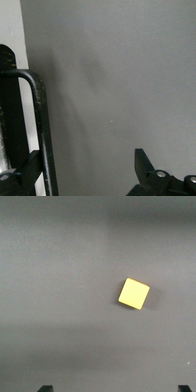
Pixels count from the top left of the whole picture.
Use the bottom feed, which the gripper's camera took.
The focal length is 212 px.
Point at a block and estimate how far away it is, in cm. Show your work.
Location: (133, 294)
Edge pixels: (129, 306), (139, 281)
Size in the image = √((139 − 129)² + (306 − 281)²) = 27 px
Actual size ≈ 5.4 cm
Distance = focal length × actual size / size in the image = 212 × 5.4 / 27 = 42.4 cm
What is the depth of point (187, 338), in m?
0.50
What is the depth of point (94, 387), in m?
0.53
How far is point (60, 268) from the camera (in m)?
0.48
